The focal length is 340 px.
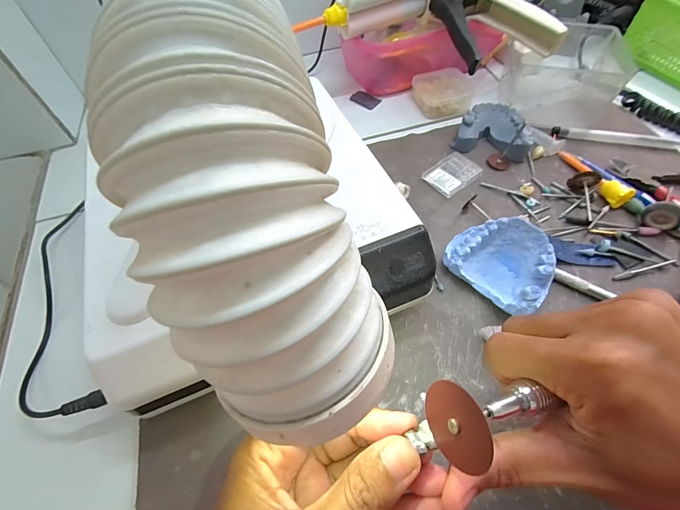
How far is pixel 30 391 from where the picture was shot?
0.727ft

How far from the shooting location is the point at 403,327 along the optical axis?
23.5 centimetres

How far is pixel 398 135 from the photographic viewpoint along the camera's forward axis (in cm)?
34.7

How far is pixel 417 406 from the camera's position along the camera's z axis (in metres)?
0.208

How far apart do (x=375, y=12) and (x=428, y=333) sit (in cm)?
30.2

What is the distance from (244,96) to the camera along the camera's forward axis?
7.1cm

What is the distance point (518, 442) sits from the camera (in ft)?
0.456

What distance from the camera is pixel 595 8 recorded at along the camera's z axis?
43.3 cm

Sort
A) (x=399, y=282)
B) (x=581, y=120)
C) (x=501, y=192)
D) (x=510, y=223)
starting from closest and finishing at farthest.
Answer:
(x=399, y=282) → (x=510, y=223) → (x=501, y=192) → (x=581, y=120)

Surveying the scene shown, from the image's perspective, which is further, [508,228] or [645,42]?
[645,42]

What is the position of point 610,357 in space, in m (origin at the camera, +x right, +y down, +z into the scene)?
(0.096, 0.036, 0.119)

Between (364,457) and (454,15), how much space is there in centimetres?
36.1

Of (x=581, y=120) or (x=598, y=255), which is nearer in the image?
(x=598, y=255)

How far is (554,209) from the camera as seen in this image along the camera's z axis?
0.287 metres

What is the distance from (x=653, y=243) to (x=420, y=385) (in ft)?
0.723

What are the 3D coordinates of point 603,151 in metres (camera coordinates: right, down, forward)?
(0.253, -0.100, 0.323)

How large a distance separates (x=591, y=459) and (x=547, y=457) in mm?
15

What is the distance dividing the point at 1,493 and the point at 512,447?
0.281 metres

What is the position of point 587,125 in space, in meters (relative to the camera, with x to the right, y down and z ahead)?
(0.240, -0.125, 0.326)

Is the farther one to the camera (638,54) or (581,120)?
(638,54)

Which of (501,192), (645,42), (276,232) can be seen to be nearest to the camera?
(276,232)

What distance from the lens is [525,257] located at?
9.31 inches
